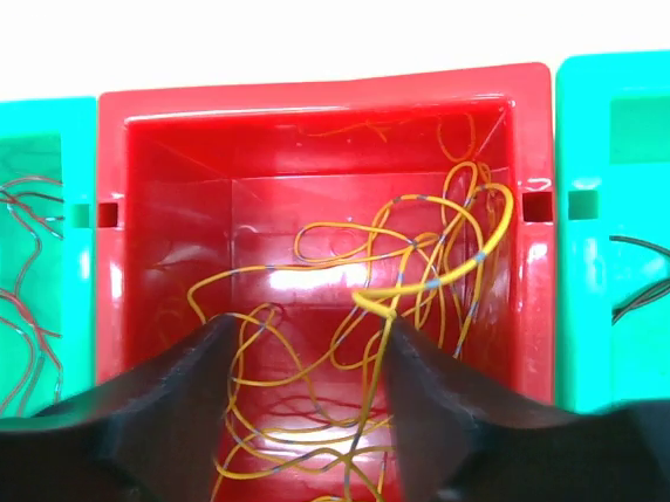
quick q: point x=357, y=84 farther from cam than point x=298, y=266? (yes/no) No.
What's the range from the camera to point x=422, y=29? Approximately 196 millimeters.
Please compare point x=445, y=236 and point x=175, y=339 and say which is nearer to the camera. Point x=175, y=339.
Which lies at the greater depth: point x=439, y=341 or point x=429, y=345? Point x=439, y=341.
Can you estimate how far point x=357, y=84 is from point x=298, y=266? Approximately 91 millimeters.
Find the real distance, not the image one, between point x=439, y=341 and point x=445, y=236. Approximately 41 millimeters.
How far are point x=175, y=339 and point x=429, y=345 from each other? Approximately 85 millimeters.
